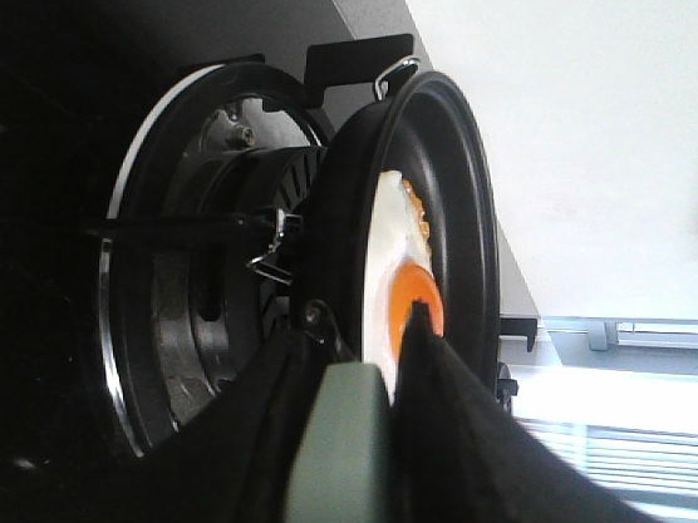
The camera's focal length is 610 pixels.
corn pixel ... not in frame
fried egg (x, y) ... (399, 279)
